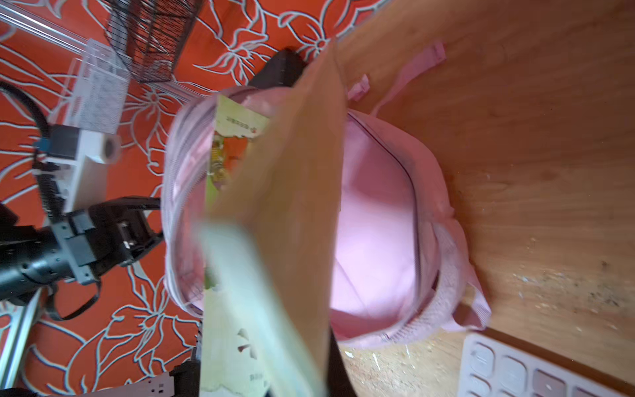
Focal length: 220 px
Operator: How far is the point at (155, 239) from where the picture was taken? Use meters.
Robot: 0.261
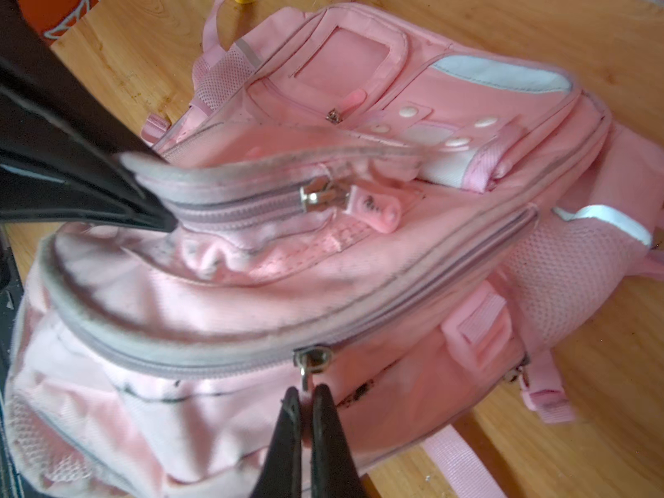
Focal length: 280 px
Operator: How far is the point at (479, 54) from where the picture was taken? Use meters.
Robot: 0.233
